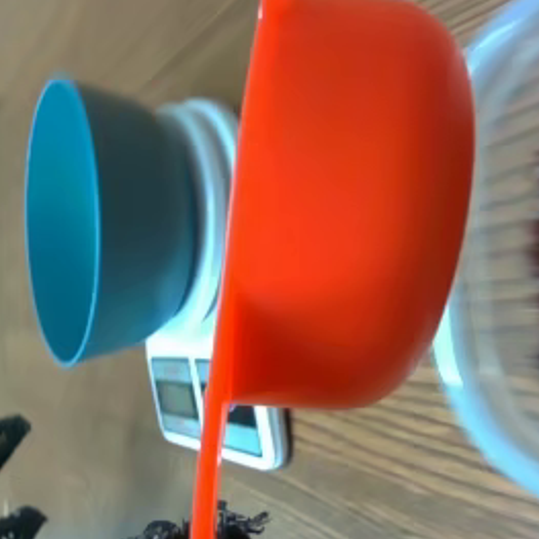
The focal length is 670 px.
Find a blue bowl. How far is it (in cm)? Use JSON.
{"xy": [109, 191], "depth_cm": 32.1}
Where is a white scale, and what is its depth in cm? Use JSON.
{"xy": [201, 121], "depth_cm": 37.6}
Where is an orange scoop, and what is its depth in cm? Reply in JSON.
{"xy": [355, 113], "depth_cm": 9.3}
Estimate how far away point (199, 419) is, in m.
0.43
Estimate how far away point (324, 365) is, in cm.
9.6
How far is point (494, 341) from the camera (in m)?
0.17
